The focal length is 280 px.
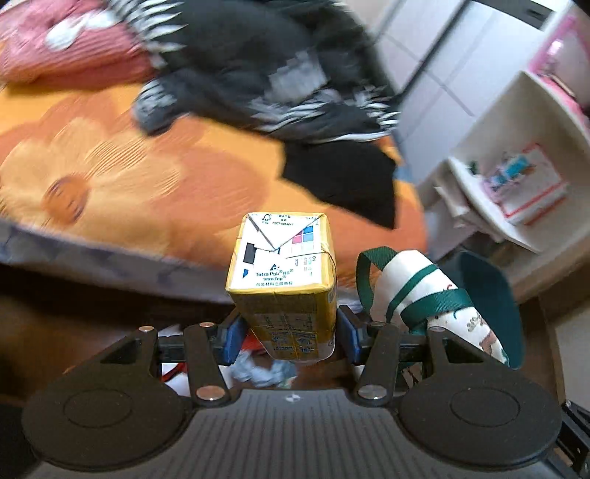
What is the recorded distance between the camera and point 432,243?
888mm

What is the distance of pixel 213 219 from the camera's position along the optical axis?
13.52 inches

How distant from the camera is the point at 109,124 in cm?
34.4

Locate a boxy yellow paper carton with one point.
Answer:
(284,280)

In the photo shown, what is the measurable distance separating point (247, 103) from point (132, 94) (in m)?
0.222

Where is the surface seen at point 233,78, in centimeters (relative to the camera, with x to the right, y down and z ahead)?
(-10.5, -30.1, 42.4)

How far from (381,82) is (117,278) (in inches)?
24.26

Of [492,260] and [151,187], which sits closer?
[151,187]

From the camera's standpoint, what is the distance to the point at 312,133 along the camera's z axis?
0.450 meters

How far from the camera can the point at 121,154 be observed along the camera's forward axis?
329 millimetres

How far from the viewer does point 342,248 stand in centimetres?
40.7

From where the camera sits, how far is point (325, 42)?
1.375 feet

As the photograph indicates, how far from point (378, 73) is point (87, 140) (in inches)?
21.63

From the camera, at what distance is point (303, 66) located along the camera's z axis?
43.6cm

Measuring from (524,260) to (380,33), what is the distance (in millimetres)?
1364

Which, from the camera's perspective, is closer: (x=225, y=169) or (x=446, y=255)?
(x=225, y=169)

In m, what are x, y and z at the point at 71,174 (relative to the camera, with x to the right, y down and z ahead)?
(-0.306, -0.099, 0.282)

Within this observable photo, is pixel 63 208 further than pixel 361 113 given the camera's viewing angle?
No
